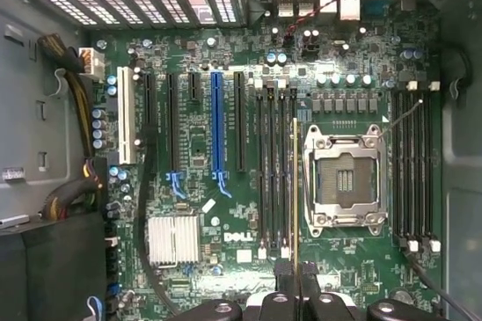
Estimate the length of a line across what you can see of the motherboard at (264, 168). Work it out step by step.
Actual size ≈ 30.2 cm
Edge pixels: (109, 181), (439, 155)
Apparent size = √((439 − 109)² + (181 − 155)²) = 331 px
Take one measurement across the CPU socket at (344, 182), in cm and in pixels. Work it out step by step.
Actual size ≈ 8.4 cm
Edge pixels: (343, 135), (346, 226)
Apparent size = √((346 − 343)² + (226 − 135)²) = 91 px
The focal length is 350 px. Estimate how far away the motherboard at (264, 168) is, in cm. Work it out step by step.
Depth = focal length × actual size / apparent size = 350 × 30.2 / 331 = 31.9 cm
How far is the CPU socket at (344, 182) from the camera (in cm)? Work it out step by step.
Depth = focal length × actual size / apparent size = 350 × 8.4 / 91 = 32.3 cm
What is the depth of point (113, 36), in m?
0.316
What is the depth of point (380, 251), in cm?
32.4
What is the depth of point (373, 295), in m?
0.325
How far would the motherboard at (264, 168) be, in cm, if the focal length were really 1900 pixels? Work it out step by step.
Depth = focal length × actual size / apparent size = 1900 × 30.2 / 331 = 173.4 cm
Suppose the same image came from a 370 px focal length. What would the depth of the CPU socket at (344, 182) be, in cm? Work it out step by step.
Depth = focal length × actual size / apparent size = 370 × 8.4 / 91 = 34.2 cm
